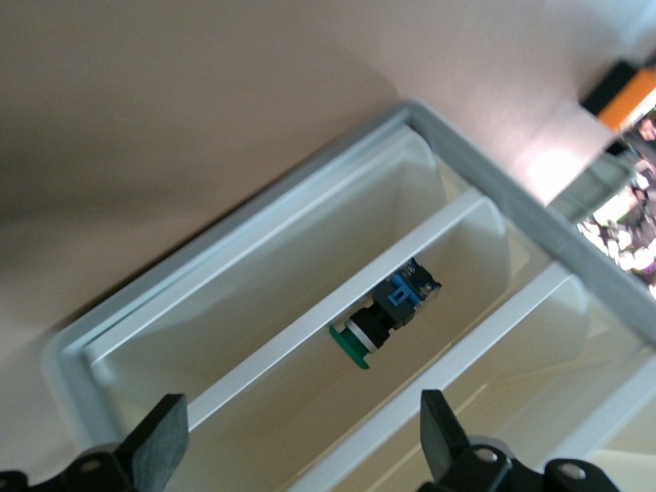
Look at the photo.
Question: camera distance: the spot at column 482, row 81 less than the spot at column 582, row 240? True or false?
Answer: False

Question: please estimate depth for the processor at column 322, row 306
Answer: There isn't a processor in this view.

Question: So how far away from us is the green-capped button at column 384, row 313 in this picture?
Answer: About 26.4 centimetres

